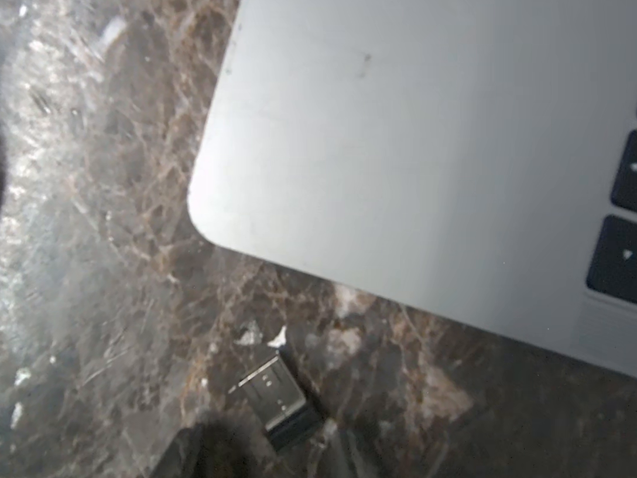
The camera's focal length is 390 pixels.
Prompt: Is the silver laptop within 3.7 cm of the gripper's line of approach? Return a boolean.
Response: false

